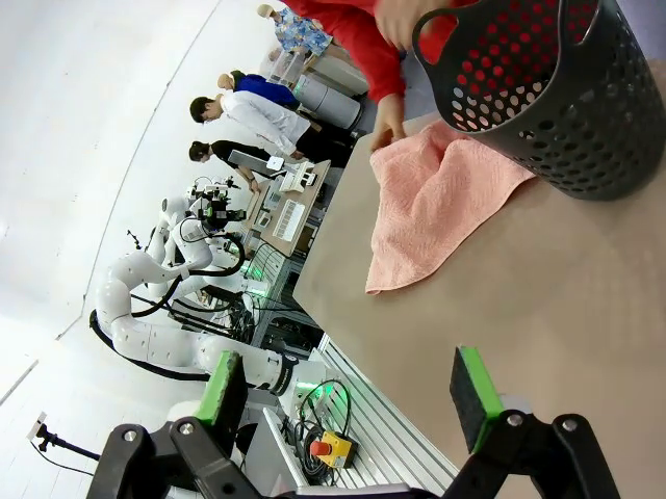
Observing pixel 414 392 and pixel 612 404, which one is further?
pixel 414 392

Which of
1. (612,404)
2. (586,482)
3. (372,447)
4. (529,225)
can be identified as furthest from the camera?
(372,447)

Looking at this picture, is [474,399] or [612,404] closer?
[474,399]

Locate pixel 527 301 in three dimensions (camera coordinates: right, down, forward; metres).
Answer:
(0.243, 0.057, 0.429)

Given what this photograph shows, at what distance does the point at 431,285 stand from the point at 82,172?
405.0 centimetres

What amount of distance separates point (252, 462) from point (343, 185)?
107.1 cm

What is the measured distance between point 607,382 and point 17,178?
4785 millimetres

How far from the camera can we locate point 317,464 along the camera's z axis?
94.4cm

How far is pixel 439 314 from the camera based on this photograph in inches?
22.58

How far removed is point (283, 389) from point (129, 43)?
13.016 feet

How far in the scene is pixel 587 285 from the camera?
0.354 meters

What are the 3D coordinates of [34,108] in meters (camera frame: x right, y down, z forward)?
(-3.279, -1.628, 2.948)

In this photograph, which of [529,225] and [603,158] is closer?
[603,158]

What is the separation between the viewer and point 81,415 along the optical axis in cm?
251.3

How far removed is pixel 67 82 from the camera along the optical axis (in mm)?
3025

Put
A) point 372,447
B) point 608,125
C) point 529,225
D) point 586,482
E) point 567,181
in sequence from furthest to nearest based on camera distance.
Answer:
1. point 372,447
2. point 529,225
3. point 567,181
4. point 608,125
5. point 586,482

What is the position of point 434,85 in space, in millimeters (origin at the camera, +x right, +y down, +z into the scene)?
(119, -203, 403)

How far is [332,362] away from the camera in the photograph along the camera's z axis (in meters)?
1.140

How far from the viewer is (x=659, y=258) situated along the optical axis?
0.278m

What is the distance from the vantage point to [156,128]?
3.516m

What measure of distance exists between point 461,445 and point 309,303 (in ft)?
2.381

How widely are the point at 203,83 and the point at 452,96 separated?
389.1 centimetres

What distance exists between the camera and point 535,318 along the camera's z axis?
40.7 centimetres
